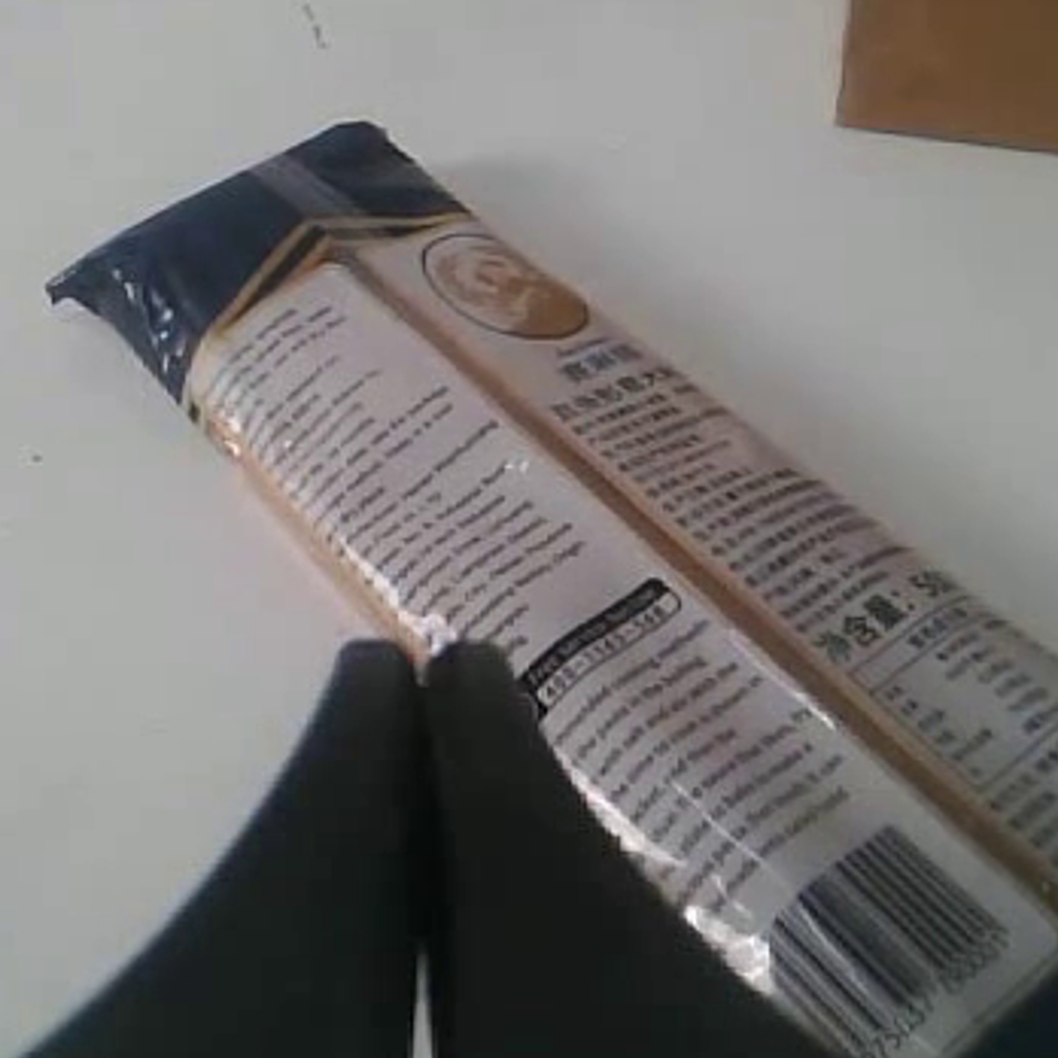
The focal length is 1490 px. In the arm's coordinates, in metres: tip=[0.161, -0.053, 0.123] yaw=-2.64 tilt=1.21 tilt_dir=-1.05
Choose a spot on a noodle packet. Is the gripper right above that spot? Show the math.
Noodle packet: at (652, 573)
Going straight down, the gripper lands: below the image
Error right in the image ≈ 0.038 m
Error up in the image ≈ 0.107 m
Image right, in the arm's axes = (cos(yaw), sin(yaw)) = (cos(-2.64), sin(-2.64)) = (-0.877, -0.481)
Image up, in the arm's axes = (-sin(yaw), cos(yaw)) = (0.481, -0.877)
Move = error right × image right + error up × image up = 0.038 × (-0.877, -0.481) + 0.107 × (0.481, -0.877) = (0.018, -0.112) m
Goal = tip + move = (0.161, -0.053) + (0.018, -0.112) = (0.179, -0.165) m
Length of the move = √(0.018² + (-0.112)²) = 0.113 m
Lined up (within 0.02 m)? 0.113 ≥ 0.02, so no
